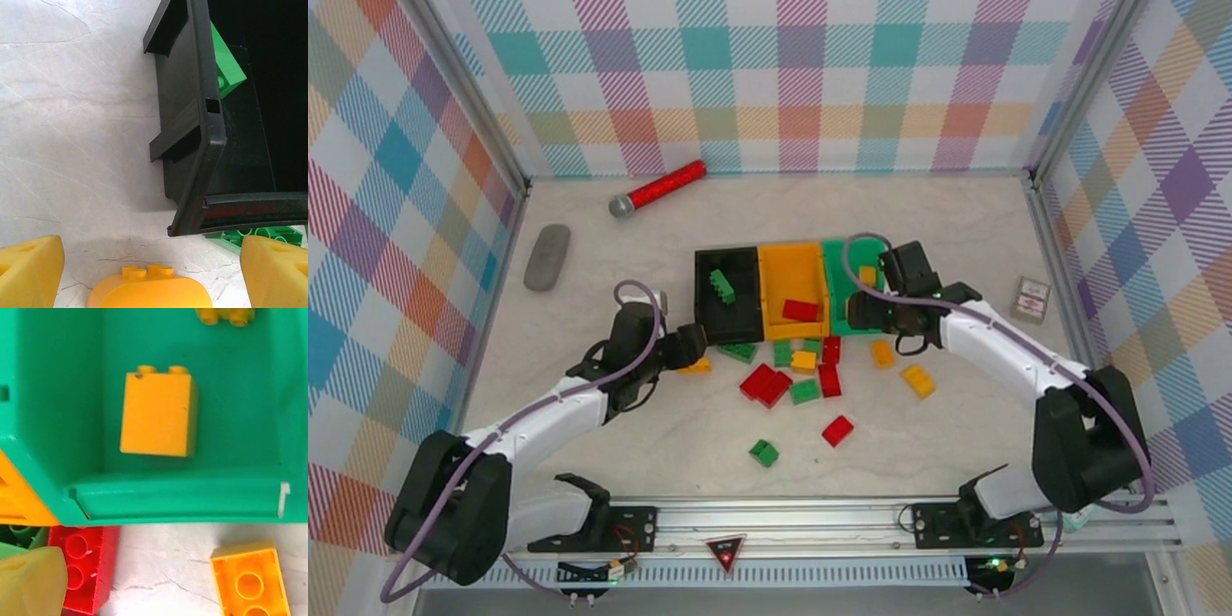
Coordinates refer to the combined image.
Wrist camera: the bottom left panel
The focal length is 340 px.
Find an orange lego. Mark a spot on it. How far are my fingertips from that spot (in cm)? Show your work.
Where the fingertips would meet: pixel (193, 564), depth ≈ 9.3 cm
Orange lego: pixel (253, 593), depth ≈ 15.9 cm
Forward = object depth - fingertip depth = 15.9 - 9.3 = 6.6 cm
Right of the fingertips ≈ 2.9 cm
Down from the fingertips ≈ 3.9 cm
Total distance = √(forward² + right² + down²) = √(6.6² + 2.9² + 3.9²) = 8.2 cm
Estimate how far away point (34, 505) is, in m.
0.159
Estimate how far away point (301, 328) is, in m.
0.108
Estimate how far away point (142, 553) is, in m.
0.192
